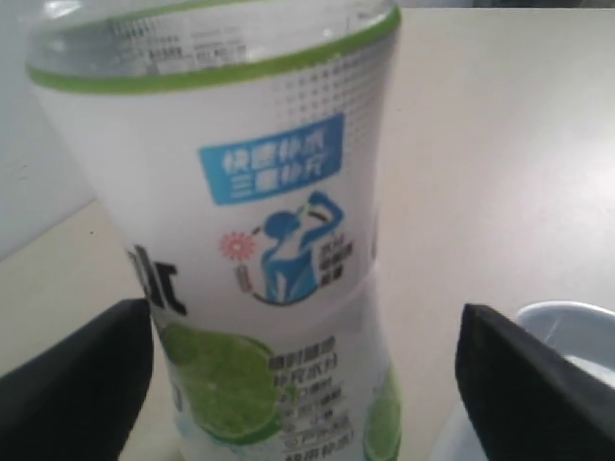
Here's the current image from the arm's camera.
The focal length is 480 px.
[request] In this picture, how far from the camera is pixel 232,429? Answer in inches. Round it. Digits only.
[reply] 5
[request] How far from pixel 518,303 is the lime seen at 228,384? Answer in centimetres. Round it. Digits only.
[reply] 15
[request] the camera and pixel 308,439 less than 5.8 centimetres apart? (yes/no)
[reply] No
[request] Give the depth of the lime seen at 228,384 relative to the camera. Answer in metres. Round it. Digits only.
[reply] 0.11
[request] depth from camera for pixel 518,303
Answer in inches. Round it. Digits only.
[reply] 8
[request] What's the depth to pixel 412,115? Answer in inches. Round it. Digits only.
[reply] 15
